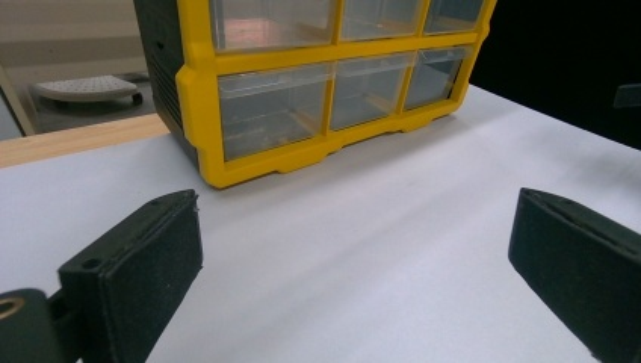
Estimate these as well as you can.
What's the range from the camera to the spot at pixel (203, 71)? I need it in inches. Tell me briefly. 9.1 inches, roughly.
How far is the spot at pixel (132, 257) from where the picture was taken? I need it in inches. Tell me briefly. 2.5 inches or so.
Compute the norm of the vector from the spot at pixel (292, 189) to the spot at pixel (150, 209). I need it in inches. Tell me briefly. approx 9.6 inches
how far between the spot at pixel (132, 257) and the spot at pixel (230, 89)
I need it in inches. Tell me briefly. Best guess: 8.2 inches.
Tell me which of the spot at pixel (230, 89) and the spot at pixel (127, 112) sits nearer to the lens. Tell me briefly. The spot at pixel (230, 89) is nearer.
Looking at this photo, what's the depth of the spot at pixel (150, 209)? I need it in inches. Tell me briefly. Roughly 3.1 inches from the viewpoint.
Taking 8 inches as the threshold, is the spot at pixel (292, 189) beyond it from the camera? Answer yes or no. Yes.
